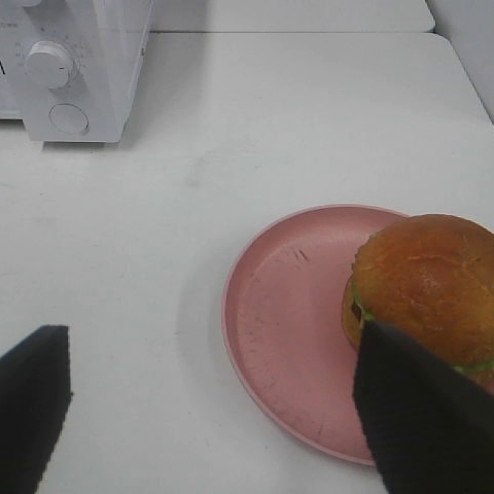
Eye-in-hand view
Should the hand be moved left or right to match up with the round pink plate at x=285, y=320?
Right, judging by the image.
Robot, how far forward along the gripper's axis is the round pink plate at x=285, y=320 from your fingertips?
24.1 cm forward.
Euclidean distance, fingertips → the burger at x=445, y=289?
Around 20.8 cm to the burger at x=445, y=289.
